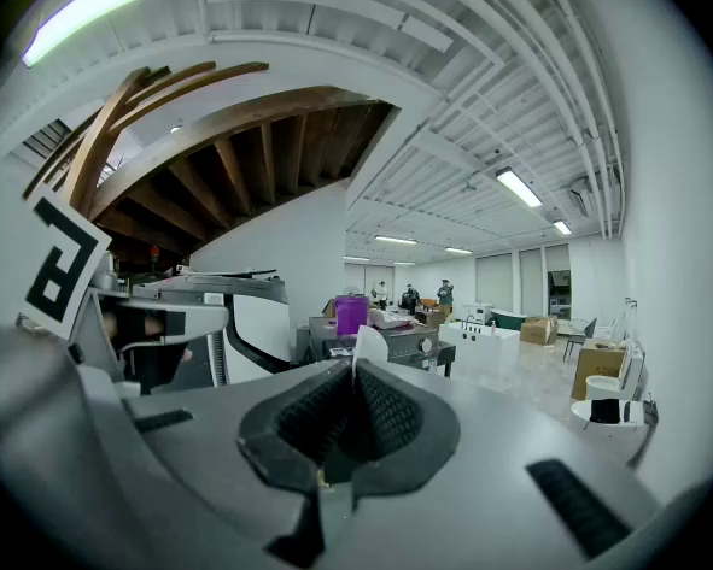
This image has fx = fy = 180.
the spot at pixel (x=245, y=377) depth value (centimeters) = 65.2
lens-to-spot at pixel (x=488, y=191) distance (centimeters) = 225.9
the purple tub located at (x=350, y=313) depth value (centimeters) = 80.8
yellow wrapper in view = no
